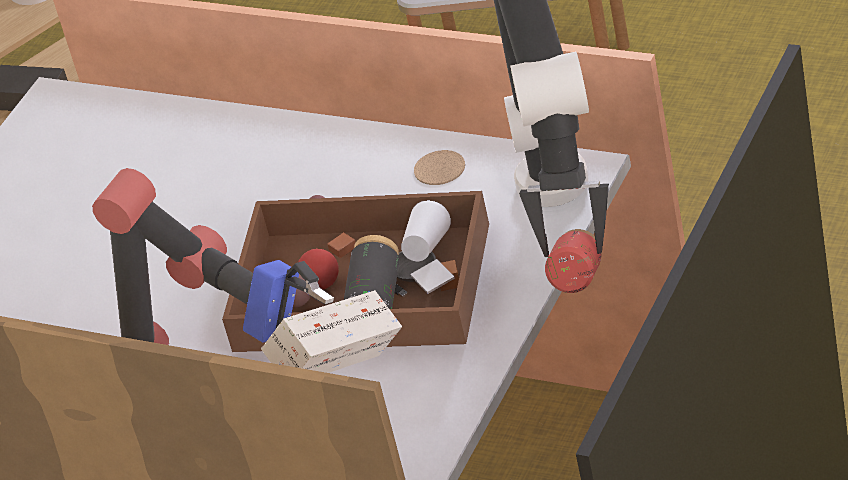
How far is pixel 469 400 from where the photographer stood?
4.58 m

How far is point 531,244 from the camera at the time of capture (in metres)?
4.85

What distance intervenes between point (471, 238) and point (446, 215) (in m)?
0.10

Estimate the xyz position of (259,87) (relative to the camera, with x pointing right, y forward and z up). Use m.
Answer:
(-0.313, 5.441, 0.290)

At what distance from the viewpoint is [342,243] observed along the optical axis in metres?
4.91

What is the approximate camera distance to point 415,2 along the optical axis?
5.93 meters

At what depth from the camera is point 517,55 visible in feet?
14.64

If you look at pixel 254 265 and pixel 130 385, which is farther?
pixel 254 265

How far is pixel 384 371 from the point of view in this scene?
467.4 cm

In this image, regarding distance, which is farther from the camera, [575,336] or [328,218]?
[575,336]

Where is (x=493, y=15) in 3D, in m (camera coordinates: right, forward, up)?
(0.161, 6.635, 0.520)

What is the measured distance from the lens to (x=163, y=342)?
15.327 feet

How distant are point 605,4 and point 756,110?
80.74 inches

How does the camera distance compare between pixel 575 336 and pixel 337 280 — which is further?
pixel 575 336

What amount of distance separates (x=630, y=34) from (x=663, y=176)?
1368 millimetres

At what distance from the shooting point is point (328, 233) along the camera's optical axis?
4.96 m

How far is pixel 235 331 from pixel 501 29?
0.67m
